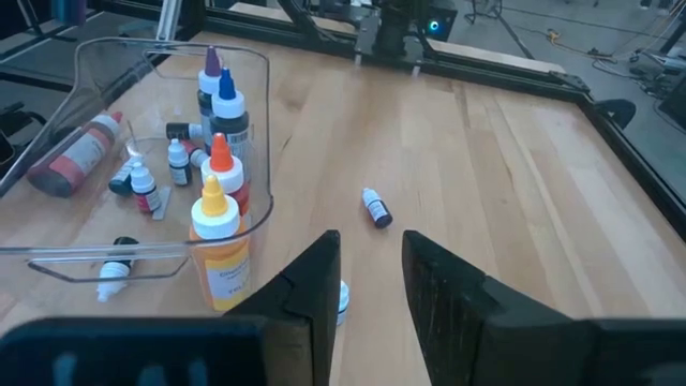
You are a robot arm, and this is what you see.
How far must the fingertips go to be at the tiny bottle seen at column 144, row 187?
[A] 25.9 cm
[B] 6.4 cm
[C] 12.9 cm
A
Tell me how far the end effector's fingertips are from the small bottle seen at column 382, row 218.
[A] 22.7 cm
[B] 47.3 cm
A
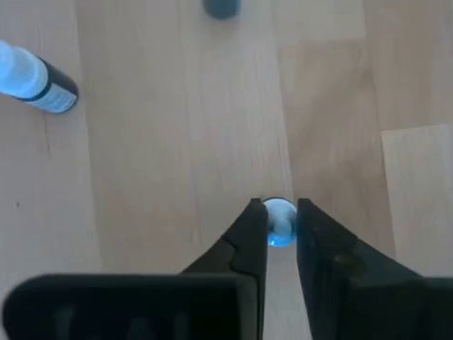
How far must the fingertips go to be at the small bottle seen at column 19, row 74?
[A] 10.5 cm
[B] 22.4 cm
A
